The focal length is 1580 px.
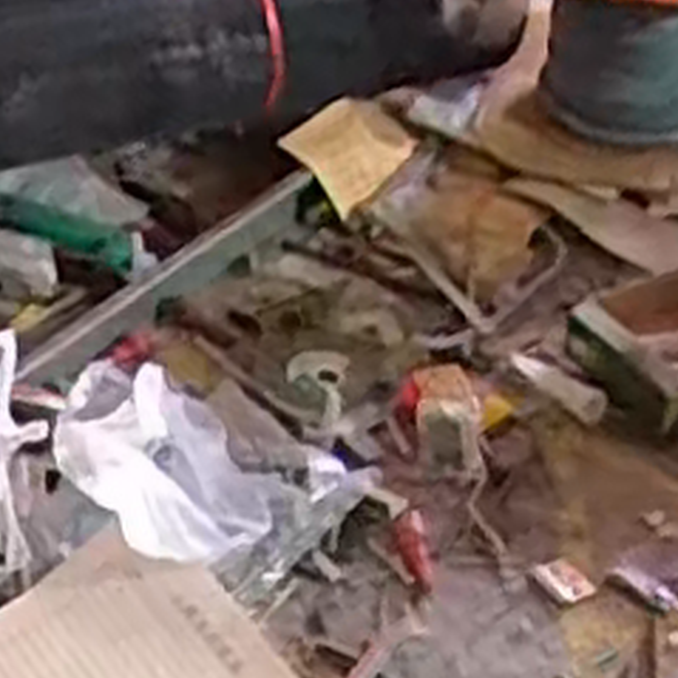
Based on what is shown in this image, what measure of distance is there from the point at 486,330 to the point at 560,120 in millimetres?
281

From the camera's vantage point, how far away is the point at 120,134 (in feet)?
4.349

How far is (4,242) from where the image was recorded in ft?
3.915

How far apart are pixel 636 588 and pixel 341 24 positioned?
62.5 cm

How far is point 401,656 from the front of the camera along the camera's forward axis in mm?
935

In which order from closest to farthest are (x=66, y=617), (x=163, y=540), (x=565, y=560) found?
1. (x=163, y=540)
2. (x=66, y=617)
3. (x=565, y=560)

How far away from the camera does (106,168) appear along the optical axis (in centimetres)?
133.6

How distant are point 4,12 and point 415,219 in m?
0.347

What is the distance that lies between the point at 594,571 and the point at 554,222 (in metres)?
0.370

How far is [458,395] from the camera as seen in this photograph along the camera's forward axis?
3.609ft

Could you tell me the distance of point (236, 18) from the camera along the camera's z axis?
1380mm

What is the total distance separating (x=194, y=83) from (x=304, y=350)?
0.324 meters

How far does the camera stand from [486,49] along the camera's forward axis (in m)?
1.416

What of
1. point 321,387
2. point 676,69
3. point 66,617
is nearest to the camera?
point 66,617

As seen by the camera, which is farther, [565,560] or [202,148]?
[202,148]

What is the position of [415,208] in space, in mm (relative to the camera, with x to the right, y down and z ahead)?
(62, -104, 1287)

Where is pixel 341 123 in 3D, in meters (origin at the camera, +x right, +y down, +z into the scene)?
(0.003, -0.179, 1.352)

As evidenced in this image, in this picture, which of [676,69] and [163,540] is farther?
[676,69]

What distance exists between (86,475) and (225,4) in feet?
2.089

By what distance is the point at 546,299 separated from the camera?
1.190m

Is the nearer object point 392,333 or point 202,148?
point 392,333

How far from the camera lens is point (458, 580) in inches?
39.86

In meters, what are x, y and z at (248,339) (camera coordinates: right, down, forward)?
(-0.067, 0.001, 1.173)
